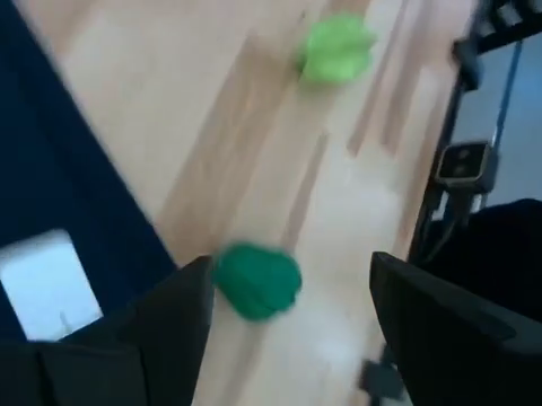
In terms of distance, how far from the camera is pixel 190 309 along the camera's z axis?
0.264 ft

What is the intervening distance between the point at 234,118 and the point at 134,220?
0.100m

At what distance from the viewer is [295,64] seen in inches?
11.49

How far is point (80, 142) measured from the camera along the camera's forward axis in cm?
19.8

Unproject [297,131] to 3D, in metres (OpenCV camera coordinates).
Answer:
(0.020, -0.056, 0.290)

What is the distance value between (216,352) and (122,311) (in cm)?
18.9

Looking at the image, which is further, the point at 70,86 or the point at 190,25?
the point at 190,25

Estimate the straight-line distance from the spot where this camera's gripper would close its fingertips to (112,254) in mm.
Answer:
129

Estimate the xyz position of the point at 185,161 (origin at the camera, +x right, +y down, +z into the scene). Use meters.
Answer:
(-0.056, -0.027, 0.237)

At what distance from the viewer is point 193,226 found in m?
0.237

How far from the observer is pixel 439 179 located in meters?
0.366

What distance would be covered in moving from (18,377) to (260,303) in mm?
188

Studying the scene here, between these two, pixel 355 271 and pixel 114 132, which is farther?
pixel 355 271

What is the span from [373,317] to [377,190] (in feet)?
0.374

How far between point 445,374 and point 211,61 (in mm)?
235

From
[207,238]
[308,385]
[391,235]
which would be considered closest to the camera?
[207,238]

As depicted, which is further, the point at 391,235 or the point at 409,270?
the point at 391,235

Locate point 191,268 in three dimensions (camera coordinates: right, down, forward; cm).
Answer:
(-2.1, 1.7, 9.4)

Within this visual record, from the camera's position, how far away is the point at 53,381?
0.037 meters

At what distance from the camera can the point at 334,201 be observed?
1.008 ft

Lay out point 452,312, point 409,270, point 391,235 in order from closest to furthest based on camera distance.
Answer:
point 452,312 → point 409,270 → point 391,235

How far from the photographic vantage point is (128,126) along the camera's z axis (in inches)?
8.57

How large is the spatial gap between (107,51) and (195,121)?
6.6 cm

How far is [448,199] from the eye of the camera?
362 millimetres

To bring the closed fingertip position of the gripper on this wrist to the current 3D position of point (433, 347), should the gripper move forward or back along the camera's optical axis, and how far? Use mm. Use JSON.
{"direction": "back", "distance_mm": 35}

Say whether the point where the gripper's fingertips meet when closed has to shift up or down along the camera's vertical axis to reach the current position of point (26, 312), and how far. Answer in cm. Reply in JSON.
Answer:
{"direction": "down", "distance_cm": 3.4}

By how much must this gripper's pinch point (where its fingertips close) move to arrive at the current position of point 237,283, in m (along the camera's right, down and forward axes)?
(-0.026, 0.028, 0.109)
